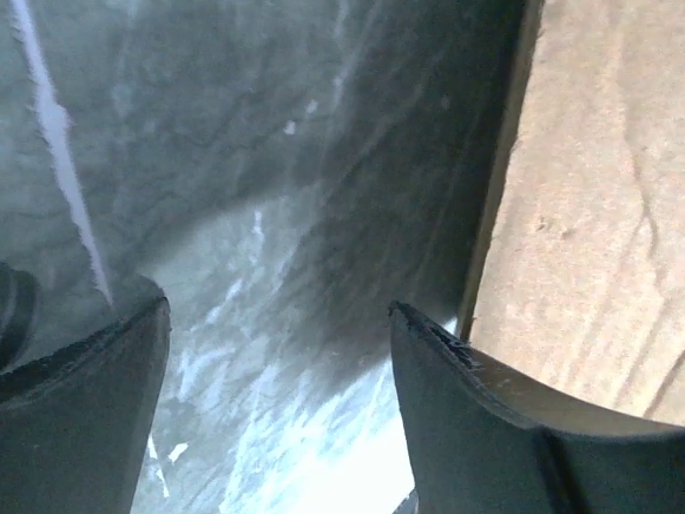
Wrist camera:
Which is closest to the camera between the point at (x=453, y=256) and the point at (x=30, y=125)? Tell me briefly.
the point at (x=30, y=125)
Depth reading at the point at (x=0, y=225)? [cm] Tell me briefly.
The camera is 10.4 centimeters from the point at (x=0, y=225).
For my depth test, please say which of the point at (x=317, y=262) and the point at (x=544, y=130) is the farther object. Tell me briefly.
The point at (x=317, y=262) lies farther out.
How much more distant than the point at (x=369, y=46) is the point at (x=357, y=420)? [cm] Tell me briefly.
The point at (x=357, y=420) is 12.2 centimeters farther back.
